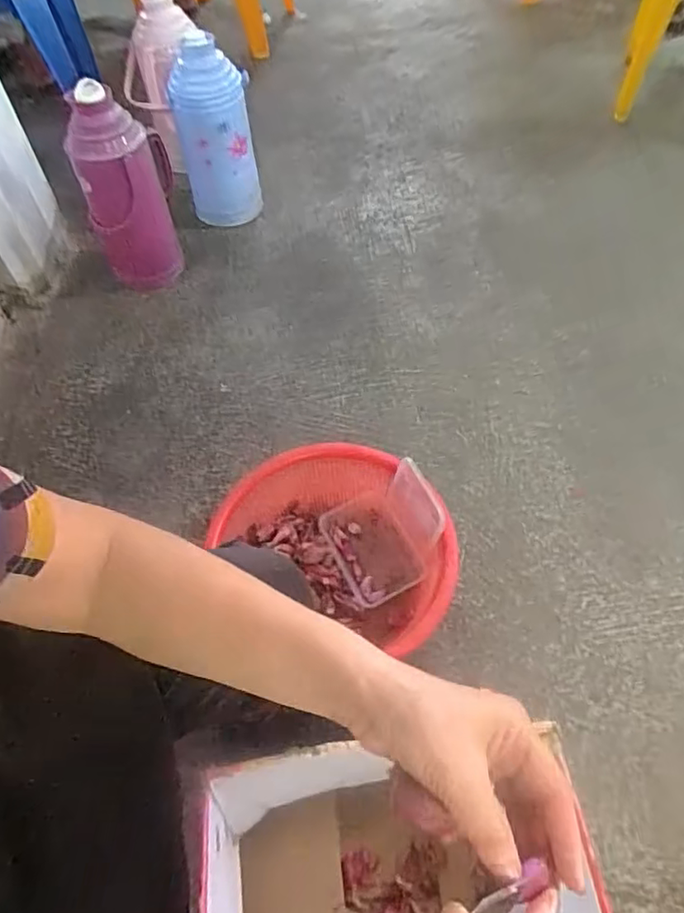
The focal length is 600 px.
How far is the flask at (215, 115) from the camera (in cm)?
135.5
